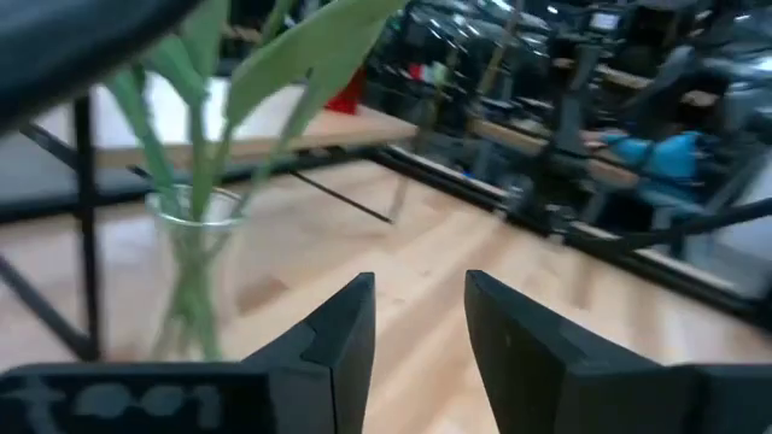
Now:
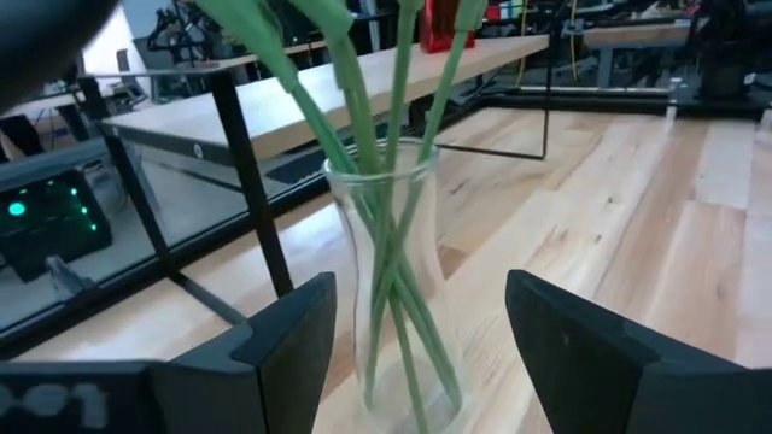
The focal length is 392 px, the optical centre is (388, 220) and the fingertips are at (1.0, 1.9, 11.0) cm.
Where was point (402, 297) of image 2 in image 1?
[193, 319]
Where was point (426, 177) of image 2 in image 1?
[232, 232]
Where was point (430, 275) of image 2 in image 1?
[223, 307]
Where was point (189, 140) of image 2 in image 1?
[38, 128]
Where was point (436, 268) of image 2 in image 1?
[229, 303]
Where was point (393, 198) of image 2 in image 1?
[205, 237]
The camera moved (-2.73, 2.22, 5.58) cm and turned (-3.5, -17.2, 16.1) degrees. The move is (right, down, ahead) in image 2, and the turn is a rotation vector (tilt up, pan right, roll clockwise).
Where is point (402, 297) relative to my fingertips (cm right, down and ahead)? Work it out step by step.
Same point in image 1: (193, 319)
Lens distortion: small
With the camera's turn undone = (193, 319) rotated by (3.5, 17.2, -16.1) degrees = (352, 316)
Shift in x = 352 − 402 = -50 px
Pixels from centre = 352 − 388 = -36 px
Depth = (focal length × move right − pixels from centre × move ahead) ÷ shift = (392 × (-2.73) − (-36) × 5.58) ÷ (-50) = (-1070.16 − (-200.88)) ÷ (-50) = -869.28 ÷ (-50) = 17.4 cm
Right of the camera = (x − centre x) × depth ÷ focal length = (402 − 388) × 17.4 ÷ 392 = 0.6 cm
Down from the camera = (y − centre y) × depth ÷ focal length = (297 − 220) × 17.4 ÷ 392 = 3.4 cm
Offset = (right, down, depth) − fingertips = (0.6, 3.4, 17.4) − (1.0, 1.9, 11.0) = (-0.4, 1.5, 6.4) cm
If I closed now, would that point be between the fingertips? no
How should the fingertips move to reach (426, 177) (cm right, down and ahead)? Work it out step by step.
Same point in image 1: (232, 232)
Lens distortion: small
With the camera's turn undone = (232, 232) rotated by (3.5, 17.2, -16.1) degrees = (361, 232)
Shift in x = 361 − 426 = -65 px
Pixels from centre = 361 − 388 = -27 px
Depth = (focal length × move right − pixels from centre × move ahead) ÷ shift = (392 × (-2.73) − (-27) × 5.58) ÷ (-65) = (-1070.16 − (-150.66)) ÷ (-65) = -919.5 ÷ (-65) = 14.1 cm
Right of the camera = (x − centre x) × depth ÷ focal length = (426 − 388) × 14.1 ÷ 392 = 1.4 cm
Down from the camera = (y − centre y) × depth ÷ focal length = (177 − 220) × 14.1 ÷ 392 = -1.5 cm
Offset = (right, down, depth) − fingertips = (1.4, -1.5, 14.1) − (1.0, 1.9, 11.0) = (0.4, -3.4, 3.1) cm
If I closed now, would that point be between the fingertips? no
